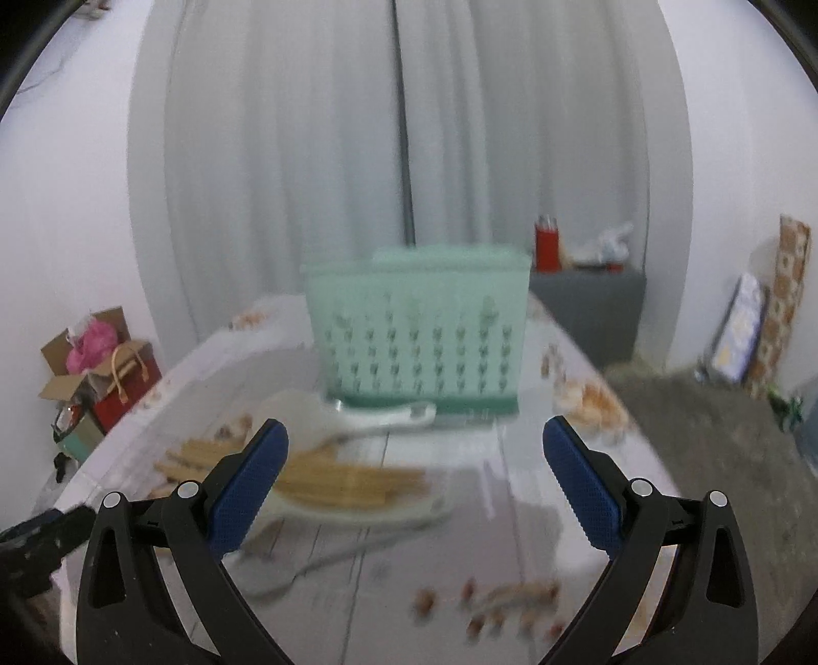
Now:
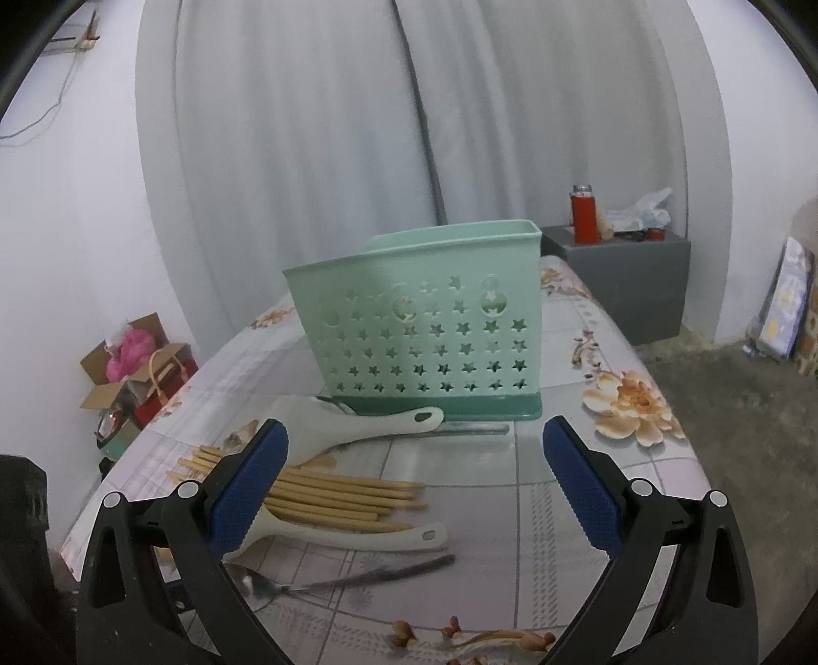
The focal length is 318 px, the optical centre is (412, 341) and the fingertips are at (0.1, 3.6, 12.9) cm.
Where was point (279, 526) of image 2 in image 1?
[289, 510]
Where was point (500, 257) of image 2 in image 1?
[499, 276]
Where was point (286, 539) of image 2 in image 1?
[297, 522]
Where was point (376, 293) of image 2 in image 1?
[384, 301]
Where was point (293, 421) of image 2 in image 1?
[293, 417]
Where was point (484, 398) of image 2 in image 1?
[471, 397]
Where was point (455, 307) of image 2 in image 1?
[454, 318]
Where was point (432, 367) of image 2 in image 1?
[428, 369]
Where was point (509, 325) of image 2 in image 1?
[498, 336]
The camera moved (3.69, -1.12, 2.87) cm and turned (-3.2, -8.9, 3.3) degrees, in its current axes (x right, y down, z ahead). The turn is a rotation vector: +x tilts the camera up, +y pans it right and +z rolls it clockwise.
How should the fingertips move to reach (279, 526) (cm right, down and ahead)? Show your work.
In image 1: (289, 510)
Lens distortion: too large to triangulate
Depth: about 16.0 cm
Right of the camera: about -8.2 cm
Down from the camera: about 11.5 cm
Offset = (right, down, depth) - fingertips = (-8.2, 11.5, 16.0) - (0.1, 3.6, 12.9) = (-8.3, 7.9, 3.1) cm
If I closed now, would that point be between the fingertips? no
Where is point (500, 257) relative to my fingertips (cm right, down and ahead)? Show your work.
In image 1: (499, 276)
Lens distortion: small
Corrected for the turn = (499, 276) rotated by (3.2, 8.9, -3.3) degrees = (552, 246)
Parallax in x = 552 - 500 = 52 px
Pixels from centre = 552 - 412 = 140 px
Depth = (focal length * move right - pixels from centre * move ahead) / parallax = (318 * 3.69 - 140 * 2.87) / 52 = (1173.42 - 401.8) / 52 = 771.62 / 52 = 14.8 cm
Right of the camera: about 4.3 cm
Down from the camera: about -4.1 cm
Offset = (right, down, depth) - fingertips = (4.3, -4.1, 14.8) - (0.1, 3.6, 12.9) = (4.2, -7.7, 1.9) cm
If I closed now, would that point be between the fingertips? no
